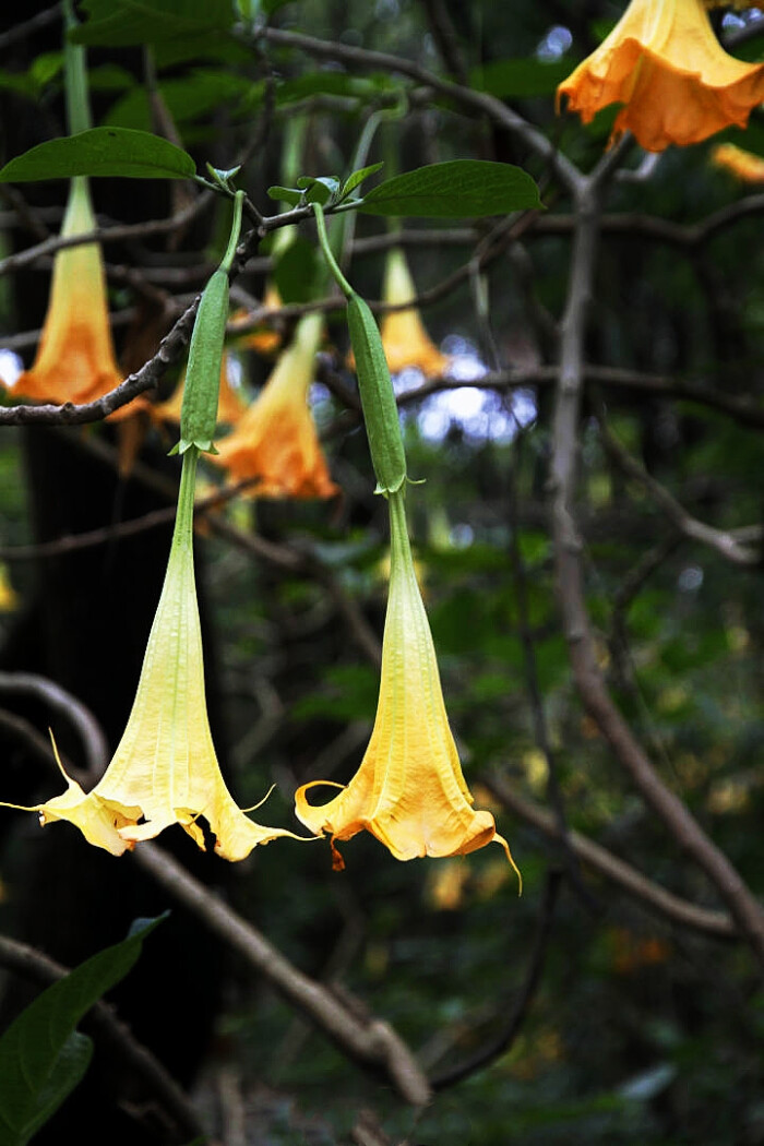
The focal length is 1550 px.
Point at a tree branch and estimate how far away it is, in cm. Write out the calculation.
Position in the image: (294, 981)
Opposite edges: (135, 848), (429, 1096)
Size in pixels = √((429 - 135)² + (1096 - 848)²) = 385 px
Physical size ≈ 24.7 cm
Distance = focal length · physical size / size in pixels = 1550 · 24.7 / 385 = 99.4 cm
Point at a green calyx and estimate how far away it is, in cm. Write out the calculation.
Position in the image: (370, 380)
Opposite edges: (315, 203), (397, 489)
Size in pixels = √((397 - 315)² + (489 - 203)²) = 298 px
Physical size ≈ 13.9 cm
Distance = focal length · physical size / size in pixels = 1550 · 13.9 / 298 = 72.3 cm
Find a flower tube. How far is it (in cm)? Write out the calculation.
Position in the image: (404, 743)
Opposite edges: (401, 489), (408, 857)
Size in pixels = √((408 - 401)² + (857 - 489)²) = 368 px
Physical size ≈ 16.6 cm
Distance = focal length · physical size / size in pixels = 1550 · 16.6 / 368 = 69.9 cm
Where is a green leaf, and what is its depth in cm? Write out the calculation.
Position in the image: (455, 191)
Opposite edges: (361, 201), (535, 184)
Size in pixels = √((535 - 361)² + (201 - 184)²) = 175 px
Physical size ≈ 8.5 cm
Distance = focal length · physical size / size in pixels = 1550 · 8.5 / 175 = 75.3 cm
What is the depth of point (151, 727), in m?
0.69
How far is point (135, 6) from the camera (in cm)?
92.6
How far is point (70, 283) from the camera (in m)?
1.06
